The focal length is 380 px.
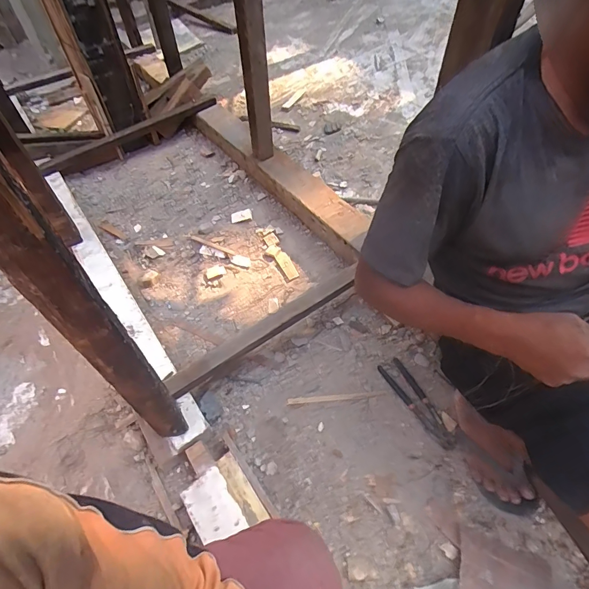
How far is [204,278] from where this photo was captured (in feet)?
3.56

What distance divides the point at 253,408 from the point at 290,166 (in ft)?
2.65

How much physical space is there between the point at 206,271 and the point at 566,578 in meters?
1.01

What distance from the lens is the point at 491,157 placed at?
0.45 meters

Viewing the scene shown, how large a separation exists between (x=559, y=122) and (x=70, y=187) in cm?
138.4

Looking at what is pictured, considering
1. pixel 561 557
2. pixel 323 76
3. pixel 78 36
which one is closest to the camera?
pixel 561 557

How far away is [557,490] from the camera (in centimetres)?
56.3

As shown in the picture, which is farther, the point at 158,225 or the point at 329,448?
the point at 158,225

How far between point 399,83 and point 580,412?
1.61 meters

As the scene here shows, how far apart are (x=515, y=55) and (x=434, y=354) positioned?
0.62 m

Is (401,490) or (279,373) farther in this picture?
(279,373)

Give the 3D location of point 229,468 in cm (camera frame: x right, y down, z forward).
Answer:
(-12.2, 32.9, 72.1)

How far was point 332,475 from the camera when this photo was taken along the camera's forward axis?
772 millimetres

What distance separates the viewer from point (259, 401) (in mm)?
852

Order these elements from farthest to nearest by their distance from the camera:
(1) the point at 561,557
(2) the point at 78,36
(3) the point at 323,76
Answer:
1. (3) the point at 323,76
2. (2) the point at 78,36
3. (1) the point at 561,557

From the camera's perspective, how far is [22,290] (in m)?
0.38

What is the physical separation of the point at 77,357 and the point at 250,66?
0.88 metres

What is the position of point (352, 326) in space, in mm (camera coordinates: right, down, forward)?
(145, 81, 965)

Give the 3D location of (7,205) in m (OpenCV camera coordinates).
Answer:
(-0.236, -0.073, 0.314)

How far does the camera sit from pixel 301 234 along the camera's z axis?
3.796 ft

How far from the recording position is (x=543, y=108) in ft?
1.48

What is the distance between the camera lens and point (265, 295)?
3.461 feet

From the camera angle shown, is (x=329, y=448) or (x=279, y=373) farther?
(x=279, y=373)
